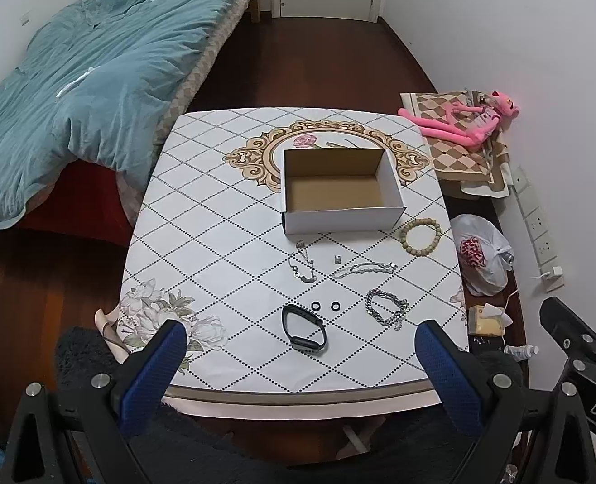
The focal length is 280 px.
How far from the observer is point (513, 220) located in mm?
792

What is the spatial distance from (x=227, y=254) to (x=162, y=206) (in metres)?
0.164

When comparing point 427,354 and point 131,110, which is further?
point 131,110

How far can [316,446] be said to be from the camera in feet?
2.109

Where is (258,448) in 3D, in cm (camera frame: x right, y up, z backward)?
(-11.5, -60.0, -63.7)

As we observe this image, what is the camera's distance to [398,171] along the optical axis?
1.658ft

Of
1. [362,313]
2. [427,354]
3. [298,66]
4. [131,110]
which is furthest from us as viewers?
[298,66]

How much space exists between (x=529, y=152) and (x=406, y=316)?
2.634 ft

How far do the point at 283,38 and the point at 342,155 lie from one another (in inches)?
70.88

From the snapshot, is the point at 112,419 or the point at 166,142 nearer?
the point at 112,419

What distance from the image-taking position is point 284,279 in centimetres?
41.1

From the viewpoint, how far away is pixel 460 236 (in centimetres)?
82.0

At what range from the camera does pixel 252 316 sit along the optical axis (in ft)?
1.266

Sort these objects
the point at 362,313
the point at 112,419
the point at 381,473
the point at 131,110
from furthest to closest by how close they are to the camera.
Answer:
1. the point at 131,110
2. the point at 362,313
3. the point at 381,473
4. the point at 112,419

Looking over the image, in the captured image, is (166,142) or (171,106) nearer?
(166,142)

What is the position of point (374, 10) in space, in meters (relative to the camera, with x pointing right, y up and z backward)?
(0.674, 2.053, -1.753)

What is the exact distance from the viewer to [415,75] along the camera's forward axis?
4.754ft

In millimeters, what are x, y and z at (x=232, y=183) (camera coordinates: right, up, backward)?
(-119, 106, -487)

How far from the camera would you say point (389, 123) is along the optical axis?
567 mm

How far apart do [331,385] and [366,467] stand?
0.139m

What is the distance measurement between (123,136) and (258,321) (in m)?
0.424

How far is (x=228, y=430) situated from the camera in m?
0.657

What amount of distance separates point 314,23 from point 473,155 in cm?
184.7
